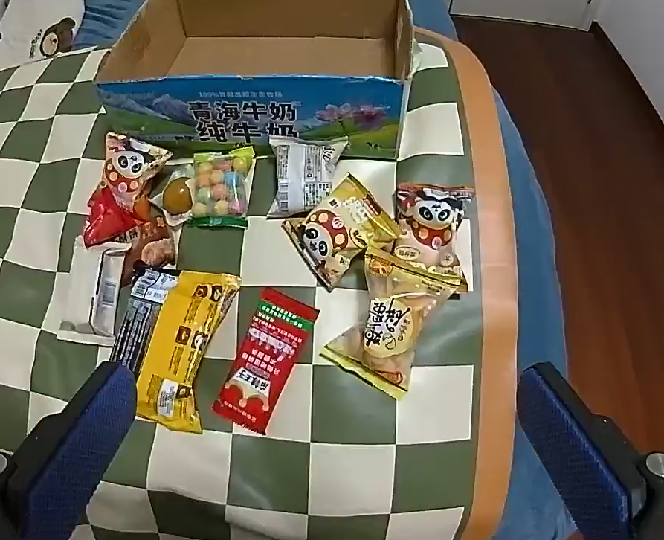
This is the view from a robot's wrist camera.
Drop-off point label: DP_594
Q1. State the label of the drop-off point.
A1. DP_594

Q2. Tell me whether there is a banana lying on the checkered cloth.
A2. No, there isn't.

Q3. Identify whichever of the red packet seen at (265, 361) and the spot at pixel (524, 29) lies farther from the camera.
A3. spot at pixel (524, 29)

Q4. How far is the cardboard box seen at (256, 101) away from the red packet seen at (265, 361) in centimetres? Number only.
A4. 25.1

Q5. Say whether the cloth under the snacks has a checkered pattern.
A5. Yes, it does.

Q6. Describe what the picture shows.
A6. Assorted packaged snacks are spread on a green and white checkered cloth in front of an open cardboard box with Chinese writing, with two dark blue gripper fingers at the sides.

